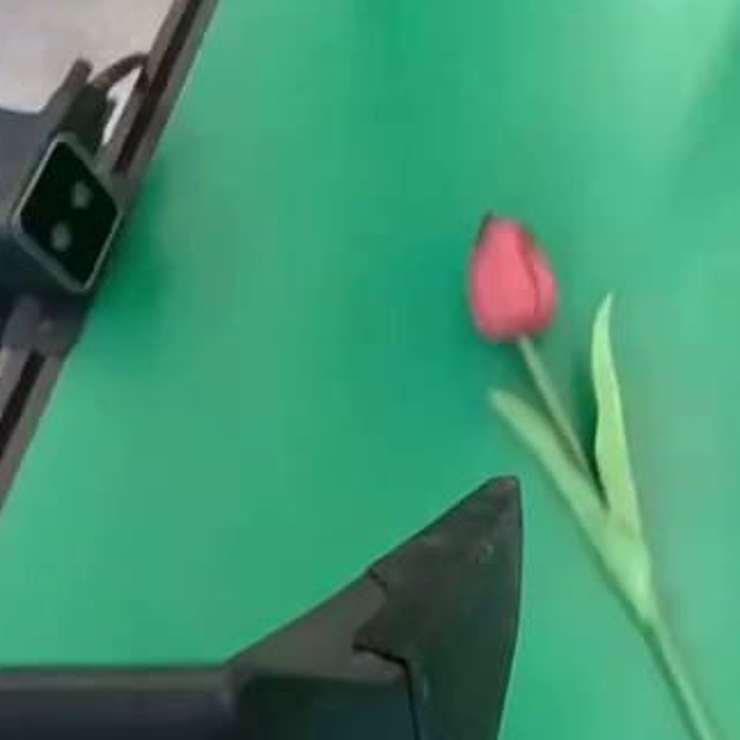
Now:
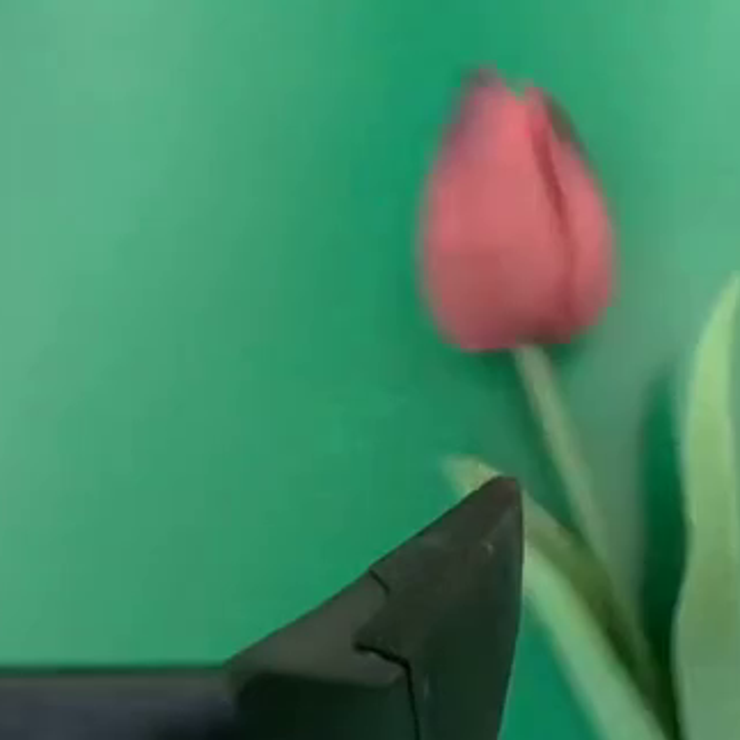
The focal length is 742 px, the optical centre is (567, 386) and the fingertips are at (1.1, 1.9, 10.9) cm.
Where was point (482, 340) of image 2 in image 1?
[499, 335]
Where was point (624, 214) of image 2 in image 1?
[564, 274]
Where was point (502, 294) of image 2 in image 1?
[507, 313]
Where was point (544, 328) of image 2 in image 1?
[527, 327]
